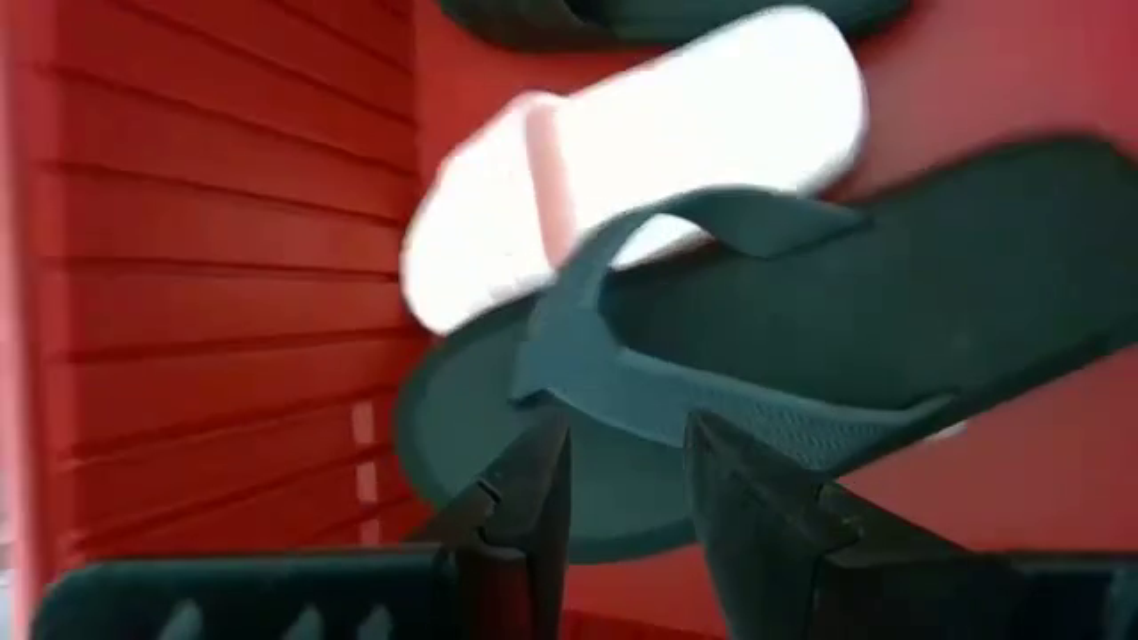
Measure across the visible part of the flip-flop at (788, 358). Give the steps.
Physical size ≈ 10.2 cm
Edges: (714, 191), (840, 473)
Apparent size = √((840 - 714)² + (473 - 191)²) = 309 px
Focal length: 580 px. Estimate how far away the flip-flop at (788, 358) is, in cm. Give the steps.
Depth = focal length × physical size / apparent size = 580 × 10.2 / 309 = 19.1 cm
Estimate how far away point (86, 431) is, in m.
0.19
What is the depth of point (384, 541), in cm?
31.5
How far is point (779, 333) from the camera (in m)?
0.21
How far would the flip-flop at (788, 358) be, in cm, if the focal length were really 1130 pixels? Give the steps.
Depth = focal length × physical size / apparent size = 1130 × 10.2 / 309 = 37.3 cm
